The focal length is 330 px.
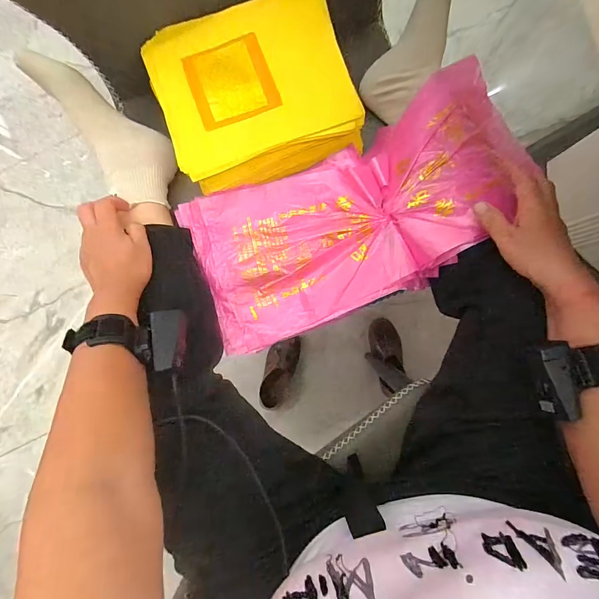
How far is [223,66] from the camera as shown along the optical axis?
0.422 metres

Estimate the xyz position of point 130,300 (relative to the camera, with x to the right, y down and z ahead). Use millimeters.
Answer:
(-185, 1, 364)

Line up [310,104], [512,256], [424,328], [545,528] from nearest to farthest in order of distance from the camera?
[545,528] < [512,256] < [310,104] < [424,328]

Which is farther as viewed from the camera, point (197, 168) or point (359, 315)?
point (359, 315)

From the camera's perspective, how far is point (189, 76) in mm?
419

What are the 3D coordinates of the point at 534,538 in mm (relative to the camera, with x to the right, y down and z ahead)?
(150, 153, 213)

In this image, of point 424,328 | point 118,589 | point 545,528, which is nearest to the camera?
point 118,589

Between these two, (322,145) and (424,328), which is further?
(424,328)

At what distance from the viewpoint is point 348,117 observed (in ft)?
1.368

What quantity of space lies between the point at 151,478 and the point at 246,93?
1.424 feet

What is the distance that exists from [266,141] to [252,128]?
23mm

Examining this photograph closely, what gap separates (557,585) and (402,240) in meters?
0.337

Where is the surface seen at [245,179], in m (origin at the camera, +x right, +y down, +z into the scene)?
(-0.073, -0.162, 0.447)

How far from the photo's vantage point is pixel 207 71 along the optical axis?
0.421 metres

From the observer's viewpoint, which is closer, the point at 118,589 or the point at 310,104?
the point at 118,589

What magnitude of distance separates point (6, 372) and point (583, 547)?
130.3 cm

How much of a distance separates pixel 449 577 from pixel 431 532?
3.6 cm

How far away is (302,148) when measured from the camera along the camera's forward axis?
0.436m

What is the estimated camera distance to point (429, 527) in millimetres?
241

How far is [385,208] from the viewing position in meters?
0.436

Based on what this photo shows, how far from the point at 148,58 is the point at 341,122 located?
25.8 centimetres

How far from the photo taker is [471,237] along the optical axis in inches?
15.18

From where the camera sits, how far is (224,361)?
0.925m
